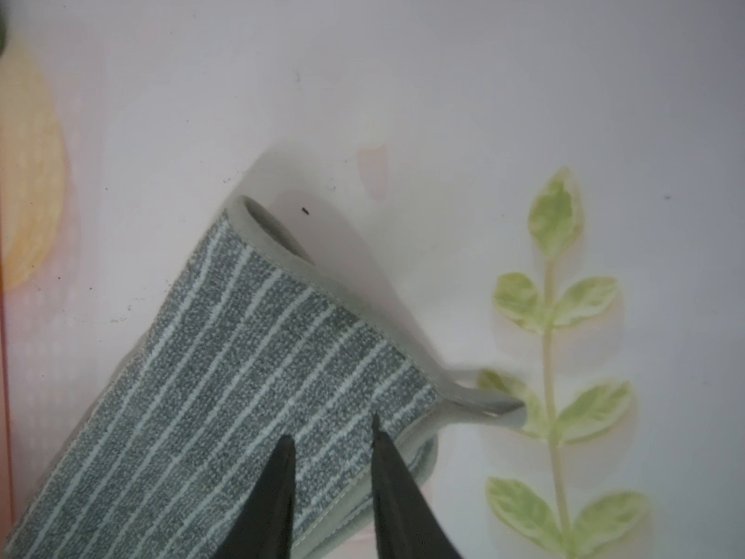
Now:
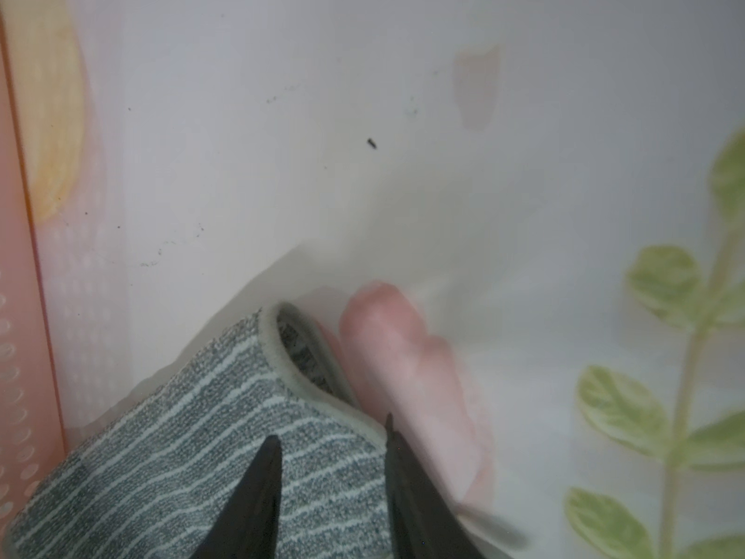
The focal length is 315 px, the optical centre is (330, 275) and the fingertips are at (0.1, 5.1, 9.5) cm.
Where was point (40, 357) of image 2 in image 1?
out of view
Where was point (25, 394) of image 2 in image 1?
out of view
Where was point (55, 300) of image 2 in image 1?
[18, 363]
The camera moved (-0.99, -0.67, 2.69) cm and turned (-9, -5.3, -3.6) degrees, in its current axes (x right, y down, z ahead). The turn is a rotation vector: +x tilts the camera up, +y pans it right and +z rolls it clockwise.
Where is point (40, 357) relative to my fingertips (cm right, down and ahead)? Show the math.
Same point in image 1: out of view, so can't triangulate
Estimated depth ≈ 19.9 cm
Right of the camera ≈ -18.4 cm
Down from the camera ≈ 4.8 cm
Offset = (right, down, depth) - fingertips = (-18.4, 4.8, 19.9) - (0.1, 5.1, 9.5) = (-18.5, -0.3, 10.4) cm
Between the fingers? no
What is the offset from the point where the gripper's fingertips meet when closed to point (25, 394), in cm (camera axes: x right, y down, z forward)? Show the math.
Same point in image 1: out of view, so can't triangulate
Estimated depth ≈ 19.7 cm
Right of the camera ≈ -19.2 cm
Down from the camera ≈ 7.0 cm
Offset = (right, down, depth) - fingertips = (-19.2, 7.0, 19.7) - (0.1, 5.1, 9.5) = (-19.3, 1.9, 10.2) cm
Between the fingers? no
